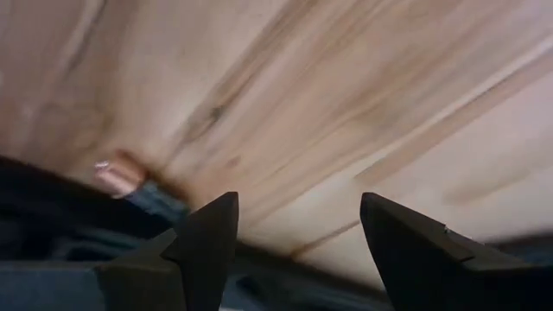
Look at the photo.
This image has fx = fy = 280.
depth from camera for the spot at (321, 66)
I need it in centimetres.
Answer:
Around 10.1 cm
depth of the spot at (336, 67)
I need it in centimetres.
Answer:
Around 10.3 cm
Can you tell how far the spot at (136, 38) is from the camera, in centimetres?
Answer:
Around 8.7 cm
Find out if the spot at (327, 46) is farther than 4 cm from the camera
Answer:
Yes
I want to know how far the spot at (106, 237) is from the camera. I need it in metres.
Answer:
Around 0.128 m
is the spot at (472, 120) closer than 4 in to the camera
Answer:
No
